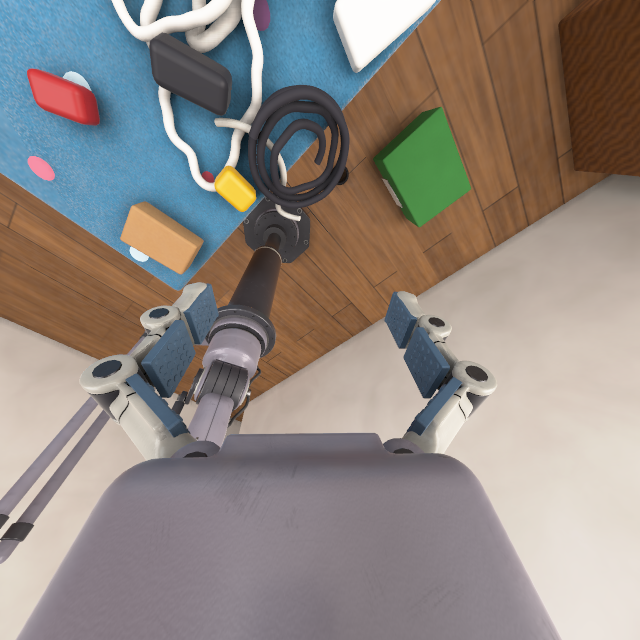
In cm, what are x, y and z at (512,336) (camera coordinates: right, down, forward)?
(87.7, 7.5, 102.3)

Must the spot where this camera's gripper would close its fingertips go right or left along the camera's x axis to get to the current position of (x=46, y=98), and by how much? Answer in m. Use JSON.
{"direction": "left", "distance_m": 0.410}

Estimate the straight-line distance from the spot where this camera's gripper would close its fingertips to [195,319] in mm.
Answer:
60

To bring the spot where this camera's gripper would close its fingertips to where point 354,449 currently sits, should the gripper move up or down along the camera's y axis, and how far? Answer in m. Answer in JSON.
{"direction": "down", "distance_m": 0.041}

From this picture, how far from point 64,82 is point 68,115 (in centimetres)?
4.1

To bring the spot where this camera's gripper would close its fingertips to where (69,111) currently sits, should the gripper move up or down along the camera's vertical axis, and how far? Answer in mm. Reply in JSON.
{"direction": "up", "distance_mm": 318}

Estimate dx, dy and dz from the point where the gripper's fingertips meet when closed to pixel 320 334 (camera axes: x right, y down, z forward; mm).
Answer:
(13, 124, 1610)

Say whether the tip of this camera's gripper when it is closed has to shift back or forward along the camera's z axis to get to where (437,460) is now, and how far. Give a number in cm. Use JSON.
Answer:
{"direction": "back", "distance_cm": 9.1}

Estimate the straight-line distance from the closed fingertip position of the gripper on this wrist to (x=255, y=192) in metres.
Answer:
0.42

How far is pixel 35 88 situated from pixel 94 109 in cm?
6.4

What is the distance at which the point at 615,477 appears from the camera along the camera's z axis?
0.64 metres

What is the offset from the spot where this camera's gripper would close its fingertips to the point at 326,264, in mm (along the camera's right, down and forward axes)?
(50, -335, 1258)

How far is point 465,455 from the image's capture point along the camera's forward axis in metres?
0.88

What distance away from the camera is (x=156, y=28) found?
1.041 ft

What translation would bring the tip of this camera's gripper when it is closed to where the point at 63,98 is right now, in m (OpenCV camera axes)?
(-0.385, -0.330, 0.206)

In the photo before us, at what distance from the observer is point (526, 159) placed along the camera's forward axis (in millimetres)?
1108

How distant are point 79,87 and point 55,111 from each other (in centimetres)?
5.5

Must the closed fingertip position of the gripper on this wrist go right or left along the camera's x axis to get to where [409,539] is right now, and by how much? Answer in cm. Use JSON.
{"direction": "right", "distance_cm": 2.4}

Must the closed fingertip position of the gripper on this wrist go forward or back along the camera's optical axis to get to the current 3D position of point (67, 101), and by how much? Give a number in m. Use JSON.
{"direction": "forward", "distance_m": 0.208}

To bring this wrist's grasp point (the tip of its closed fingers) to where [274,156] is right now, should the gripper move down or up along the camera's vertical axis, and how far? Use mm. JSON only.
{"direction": "up", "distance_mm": 278}
